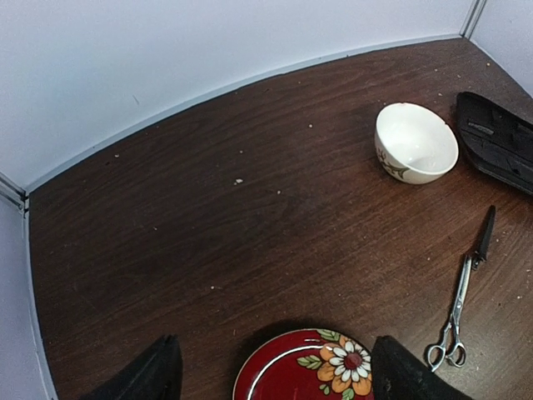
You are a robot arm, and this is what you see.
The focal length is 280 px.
Question: What horizontal-and-vertical displacement aligns the gripper with the slim silver metal scissors seen at (x=454, y=352)?
A. right: 22 centimetres and down: 18 centimetres
B. right: 22 centimetres and up: 18 centimetres
C. left: 22 centimetres and down: 18 centimetres
D. left: 22 centimetres and up: 18 centimetres
Answer: A.

Question: By how much should the gripper move forward to bring its tips level with the slim silver metal scissors seen at (x=454, y=352)?
A. 19 centimetres
B. 6 centimetres
C. 10 centimetres
Answer: C.

